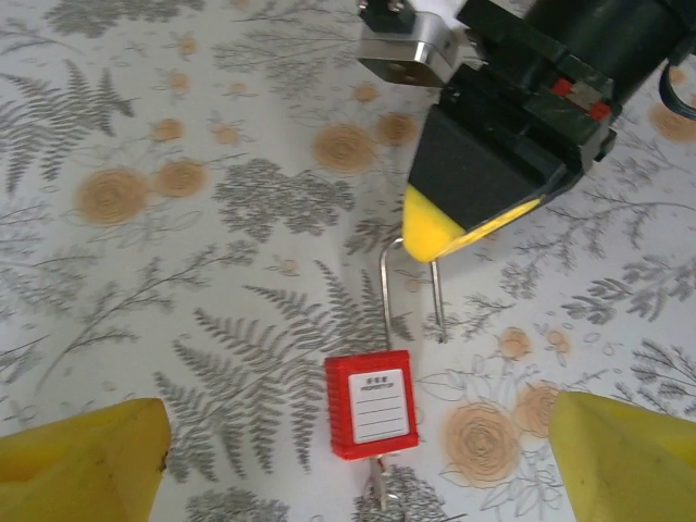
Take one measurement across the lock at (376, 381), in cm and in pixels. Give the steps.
Actual size ~ 4.1 cm
Edge pixels: (326, 386), (411, 379)
Apparent size = sqrt((411 - 326)**2 + (386 - 379)**2) = 85 px
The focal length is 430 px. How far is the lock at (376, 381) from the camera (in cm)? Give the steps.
Depth = focal length * actual size / apparent size = 430 * 4.1 / 85 = 20.7 cm
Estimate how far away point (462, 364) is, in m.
0.233
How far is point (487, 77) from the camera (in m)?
0.174
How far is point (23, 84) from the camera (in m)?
0.281
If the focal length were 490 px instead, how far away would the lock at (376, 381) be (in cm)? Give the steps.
Depth = focal length * actual size / apparent size = 490 * 4.1 / 85 = 23.6 cm
